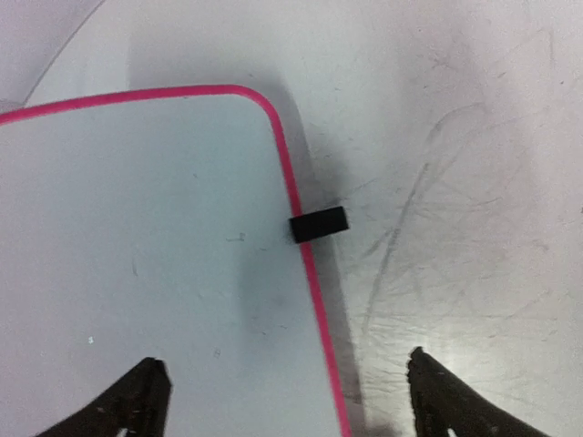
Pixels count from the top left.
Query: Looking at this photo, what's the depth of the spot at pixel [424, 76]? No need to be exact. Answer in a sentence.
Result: The spot at pixel [424, 76] sits 15 cm from the camera.
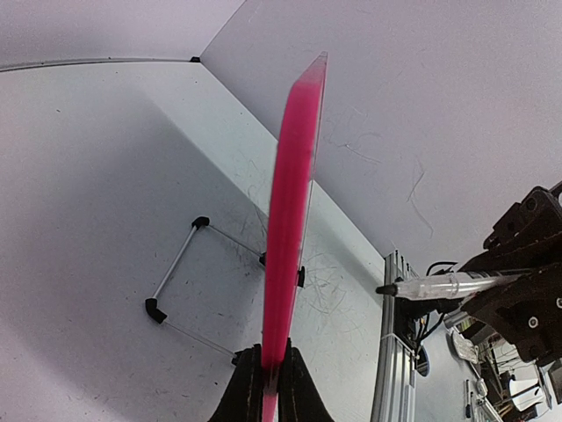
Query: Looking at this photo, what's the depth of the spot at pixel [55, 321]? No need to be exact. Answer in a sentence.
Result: The spot at pixel [55, 321] sits 19 cm from the camera.
